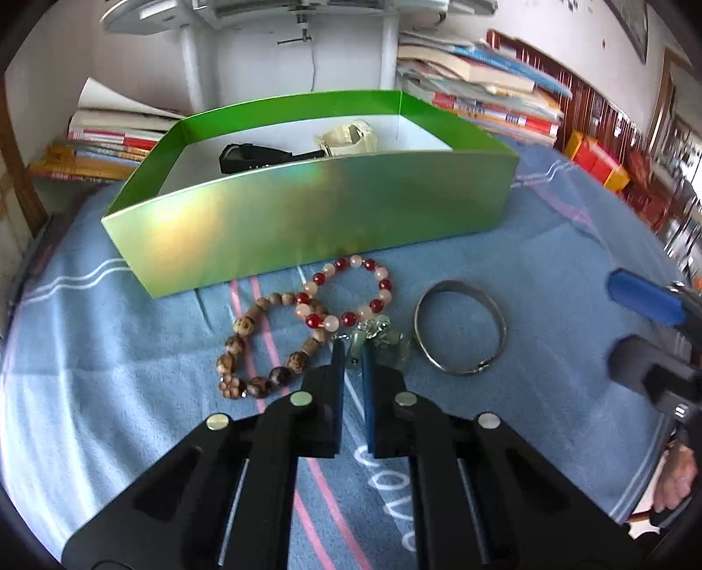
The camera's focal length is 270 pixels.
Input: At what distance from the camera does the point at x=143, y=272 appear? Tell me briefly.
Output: Somewhere near 0.132 m.
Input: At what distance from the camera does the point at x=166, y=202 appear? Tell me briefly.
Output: Somewhere near 0.108 m.
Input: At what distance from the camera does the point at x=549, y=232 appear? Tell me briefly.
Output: Somewhere near 0.214 m.
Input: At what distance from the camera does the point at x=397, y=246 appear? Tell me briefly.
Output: Somewhere near 0.188 m.
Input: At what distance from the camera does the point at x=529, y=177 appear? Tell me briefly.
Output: Somewhere near 0.292 m.
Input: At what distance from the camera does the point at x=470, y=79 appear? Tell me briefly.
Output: Somewhere near 0.270 m.
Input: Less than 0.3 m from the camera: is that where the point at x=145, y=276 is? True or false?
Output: True
